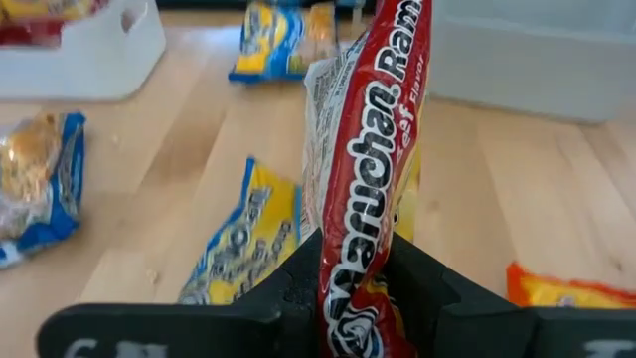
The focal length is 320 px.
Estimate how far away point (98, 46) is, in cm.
27.9
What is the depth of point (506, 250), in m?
0.22
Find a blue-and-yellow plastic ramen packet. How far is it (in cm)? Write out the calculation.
Position in the image: (288, 33)
Endpoints: (241, 42), (337, 43)
Size in the image = √((337 - 241)² + (43 - 42)²) = 96 px
Real size ≈ 10.1 cm
Depth = focal length × real size / size in the image = 320 × 10.1 / 96 = 33.7 cm
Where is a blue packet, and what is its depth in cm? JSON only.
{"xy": [43, 144], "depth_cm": 24.6}
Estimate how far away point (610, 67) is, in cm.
25.0
